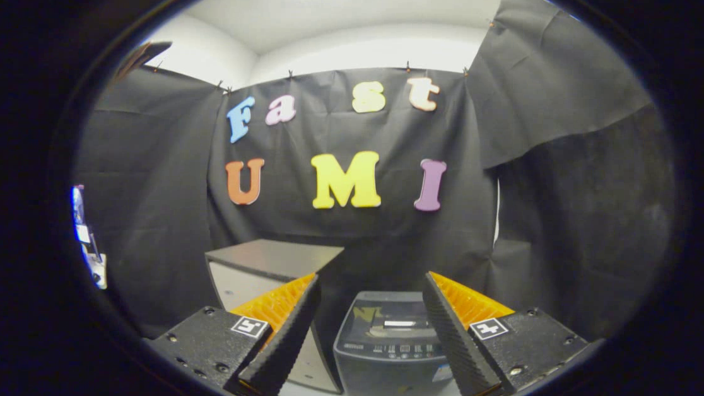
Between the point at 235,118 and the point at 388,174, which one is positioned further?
the point at 235,118

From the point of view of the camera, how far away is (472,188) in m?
0.891

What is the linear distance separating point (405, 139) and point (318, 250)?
0.743 meters

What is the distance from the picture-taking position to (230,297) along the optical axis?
488mm

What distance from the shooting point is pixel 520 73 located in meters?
0.395

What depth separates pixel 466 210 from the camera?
0.912 meters

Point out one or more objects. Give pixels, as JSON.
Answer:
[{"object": "washing machine", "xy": [390, 352]}]

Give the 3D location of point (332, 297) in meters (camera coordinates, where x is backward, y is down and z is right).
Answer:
(-0.570, 0.362, -0.073)

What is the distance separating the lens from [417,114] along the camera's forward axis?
0.972 meters

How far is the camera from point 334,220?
107.1 cm

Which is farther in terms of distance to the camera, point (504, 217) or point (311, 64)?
point (311, 64)

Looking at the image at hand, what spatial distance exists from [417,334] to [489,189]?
2.675ft

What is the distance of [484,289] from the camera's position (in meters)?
0.776

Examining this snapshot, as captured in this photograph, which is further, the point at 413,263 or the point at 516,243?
the point at 413,263

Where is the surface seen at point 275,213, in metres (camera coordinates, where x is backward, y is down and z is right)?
(-1.134, 0.103, -0.449)

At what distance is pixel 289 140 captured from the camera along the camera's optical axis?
109.7 cm

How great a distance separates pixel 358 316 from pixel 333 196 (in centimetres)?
68.7

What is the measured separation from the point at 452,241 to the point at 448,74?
1.175 metres
